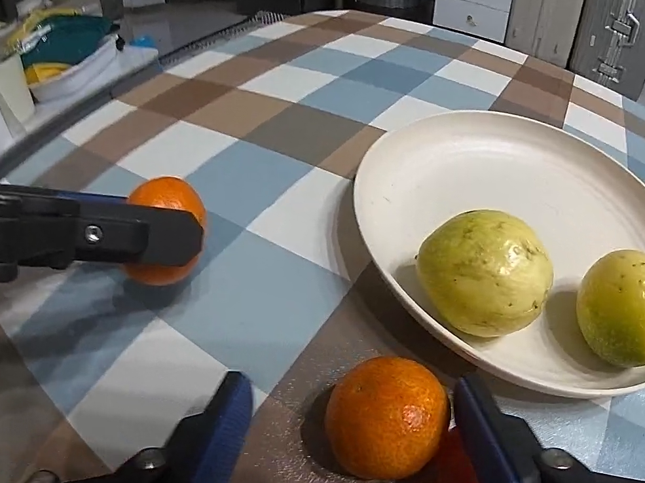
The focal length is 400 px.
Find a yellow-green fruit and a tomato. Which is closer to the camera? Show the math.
Yellow-green fruit: at (484, 269), depth ≈ 13.3 cm
Tomato: at (455, 474), depth ≈ 10.9 cm
Comparison: 10.9 < 13.3
Answer: tomato
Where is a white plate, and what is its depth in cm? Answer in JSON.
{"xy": [433, 169], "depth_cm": 23.0}
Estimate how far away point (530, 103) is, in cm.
32.2
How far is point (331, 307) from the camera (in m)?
0.175
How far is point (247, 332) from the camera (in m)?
0.165
